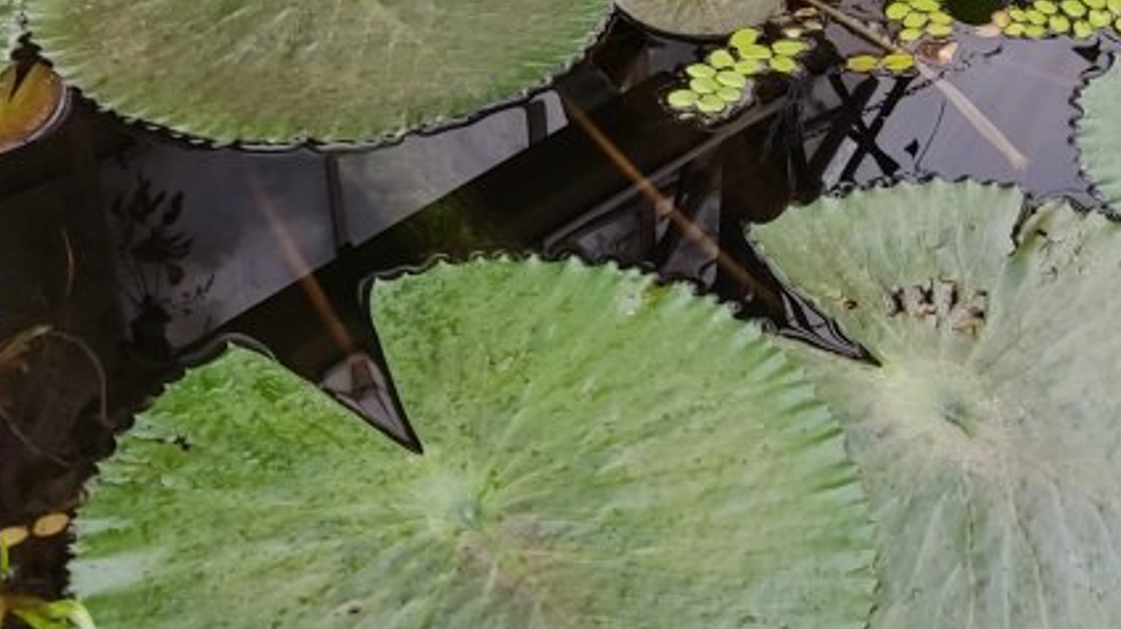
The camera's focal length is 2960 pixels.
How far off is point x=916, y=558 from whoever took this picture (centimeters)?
119.7cm
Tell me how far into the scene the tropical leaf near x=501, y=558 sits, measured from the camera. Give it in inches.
46.4in
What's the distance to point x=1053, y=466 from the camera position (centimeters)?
122.6cm
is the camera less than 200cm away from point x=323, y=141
Yes
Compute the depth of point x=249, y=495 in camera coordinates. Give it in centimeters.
120.3cm
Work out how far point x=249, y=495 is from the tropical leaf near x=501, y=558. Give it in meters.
0.109m
